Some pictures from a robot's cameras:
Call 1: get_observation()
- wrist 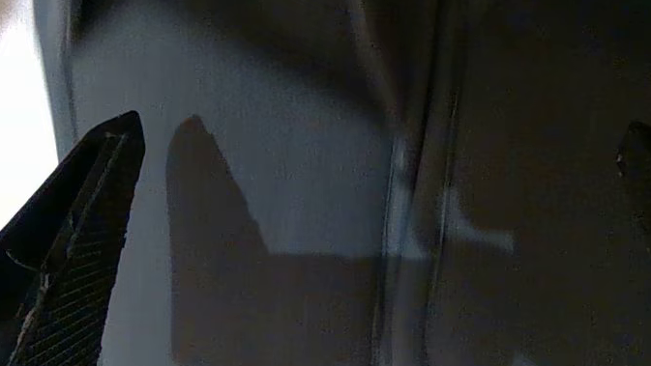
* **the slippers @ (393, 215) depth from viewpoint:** 15cm
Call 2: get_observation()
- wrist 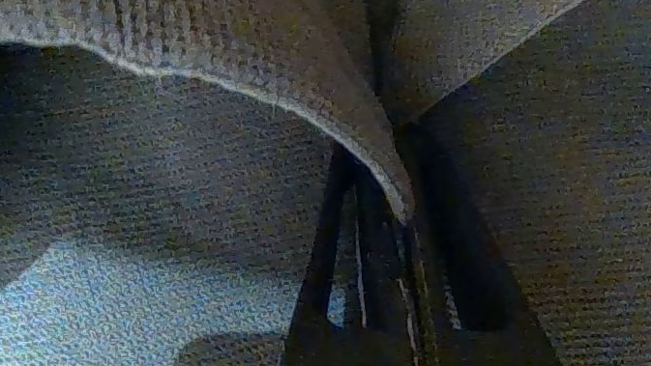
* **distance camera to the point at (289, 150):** 12cm
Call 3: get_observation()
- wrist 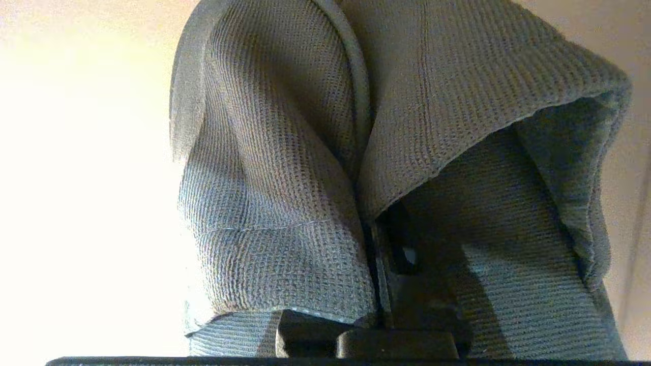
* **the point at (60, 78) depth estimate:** 24cm
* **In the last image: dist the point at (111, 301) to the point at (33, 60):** 20cm
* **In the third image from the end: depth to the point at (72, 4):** 14cm
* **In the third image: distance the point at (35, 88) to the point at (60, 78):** 2cm
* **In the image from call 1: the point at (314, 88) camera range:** 15cm
